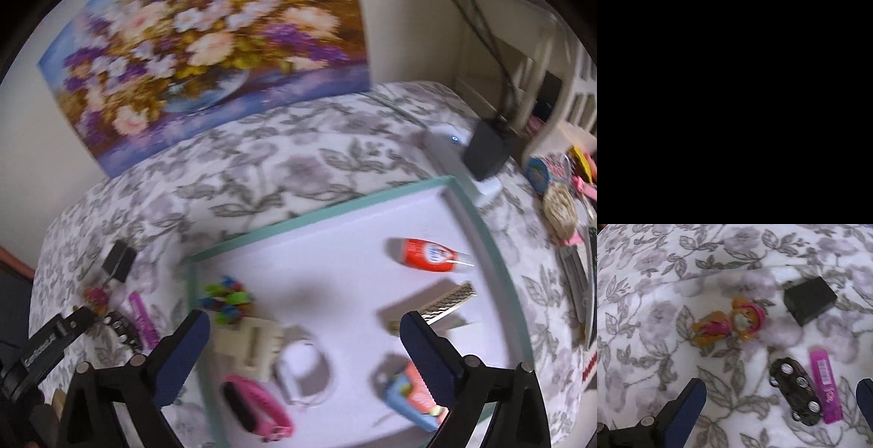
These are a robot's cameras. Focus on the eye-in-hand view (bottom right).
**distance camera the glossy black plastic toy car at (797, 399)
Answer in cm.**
16.5 centimeters.

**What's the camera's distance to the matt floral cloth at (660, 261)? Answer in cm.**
31.2 centimeters.

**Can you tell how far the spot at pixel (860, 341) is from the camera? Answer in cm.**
19.5 centimeters.

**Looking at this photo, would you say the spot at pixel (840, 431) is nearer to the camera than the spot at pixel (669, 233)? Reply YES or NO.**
YES.

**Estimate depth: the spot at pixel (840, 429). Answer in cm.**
16.7 centimeters.

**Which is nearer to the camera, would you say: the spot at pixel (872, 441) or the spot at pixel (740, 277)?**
The spot at pixel (872, 441).

